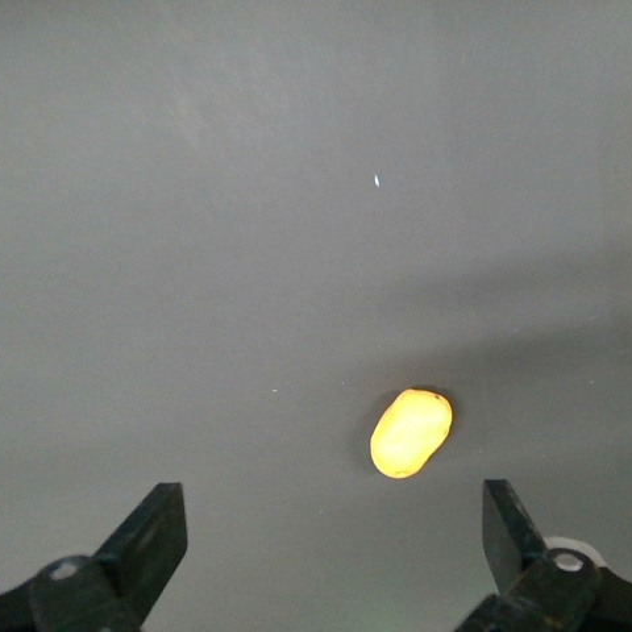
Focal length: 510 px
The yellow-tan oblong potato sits 0.308 m from the gripper's fingertips.
